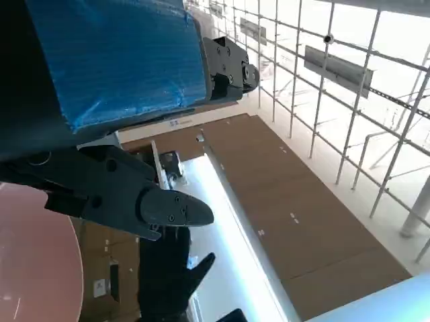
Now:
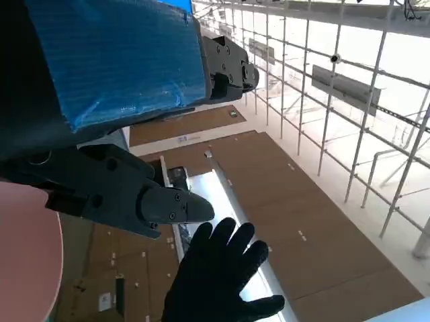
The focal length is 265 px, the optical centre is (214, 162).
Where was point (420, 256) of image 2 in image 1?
[407, 235]
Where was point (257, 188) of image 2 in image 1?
[250, 172]
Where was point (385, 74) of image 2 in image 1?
[379, 55]
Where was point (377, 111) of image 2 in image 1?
[370, 92]
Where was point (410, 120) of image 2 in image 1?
[402, 102]
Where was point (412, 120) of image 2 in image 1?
[403, 102]
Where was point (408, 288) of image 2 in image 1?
[395, 267]
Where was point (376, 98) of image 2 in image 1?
[369, 79]
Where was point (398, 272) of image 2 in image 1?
[386, 251]
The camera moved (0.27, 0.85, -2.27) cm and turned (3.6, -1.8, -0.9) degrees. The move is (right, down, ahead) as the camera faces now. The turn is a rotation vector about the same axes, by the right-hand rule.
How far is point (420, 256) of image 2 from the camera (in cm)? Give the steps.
In image 1: (407, 235)
Lens distortion: small
Without the rotation = (407, 235) rotated by (-3.6, 1.8, 0.9) degrees = (423, 259)
Shift in x = 423 - 420 = 3 px, too small to triangulate
Estimated depth ≈ 183.9 cm
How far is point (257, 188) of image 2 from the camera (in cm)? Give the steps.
In image 1: (250, 172)
Lens distortion: small
Without the rotation = (250, 172) rotated by (-3.6, 1.8, 0.9) degrees = (258, 189)
Shift in x = 258 - 257 = 1 px, too small to triangulate
Estimated depth ≈ 235.7 cm
